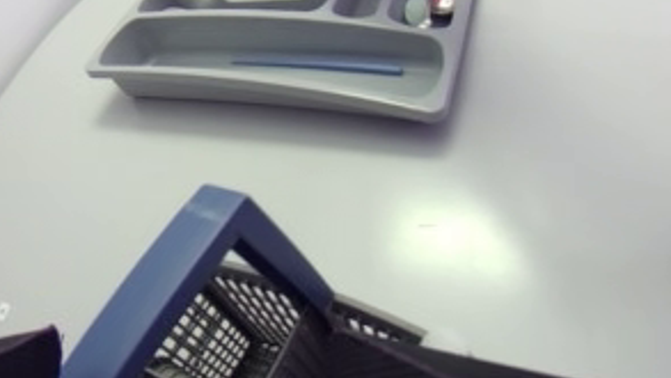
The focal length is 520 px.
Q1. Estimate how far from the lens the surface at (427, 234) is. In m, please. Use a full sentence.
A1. The z-distance from the camera to the surface at (427, 234) is 0.35 metres.

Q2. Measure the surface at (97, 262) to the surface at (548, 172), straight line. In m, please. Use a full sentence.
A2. The segment joining the surface at (97, 262) and the surface at (548, 172) has a length of 0.37 metres.

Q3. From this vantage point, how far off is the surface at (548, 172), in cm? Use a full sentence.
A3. Looking through the camera, the surface at (548, 172) is about 36 centimetres away.

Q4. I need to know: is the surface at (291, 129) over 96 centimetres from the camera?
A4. No.

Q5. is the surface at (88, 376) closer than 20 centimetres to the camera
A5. Yes.

